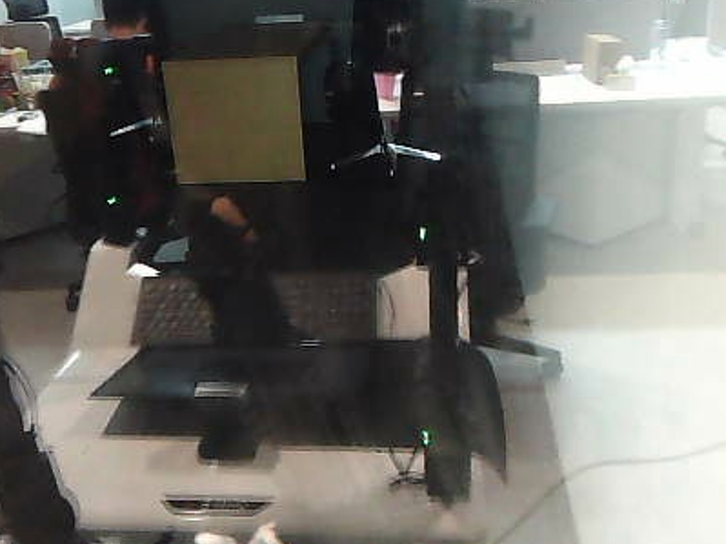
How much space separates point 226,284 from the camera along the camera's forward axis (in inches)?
60.46

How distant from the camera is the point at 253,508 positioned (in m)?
1.106

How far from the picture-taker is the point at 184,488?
45.10 inches

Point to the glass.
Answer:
[675, 333]

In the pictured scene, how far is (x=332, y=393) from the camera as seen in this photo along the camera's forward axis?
126.7 cm

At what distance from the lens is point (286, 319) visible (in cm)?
149.2

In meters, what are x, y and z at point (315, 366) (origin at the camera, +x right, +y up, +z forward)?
(-0.077, -0.154, 1.358)

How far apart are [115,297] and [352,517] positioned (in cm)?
68.5

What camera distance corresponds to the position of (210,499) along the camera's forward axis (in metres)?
1.125

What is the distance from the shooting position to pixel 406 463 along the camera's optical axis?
3.868ft

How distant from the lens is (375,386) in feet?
4.276

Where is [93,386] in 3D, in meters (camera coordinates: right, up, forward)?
(-0.451, -0.192, 1.383)

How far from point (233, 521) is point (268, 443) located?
0.548 ft
